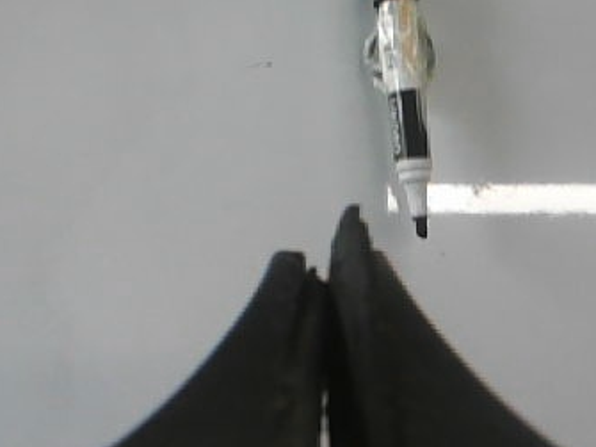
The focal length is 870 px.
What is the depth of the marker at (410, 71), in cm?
36.2
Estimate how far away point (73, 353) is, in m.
0.36
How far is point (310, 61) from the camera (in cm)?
37.9
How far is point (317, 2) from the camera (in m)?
0.38
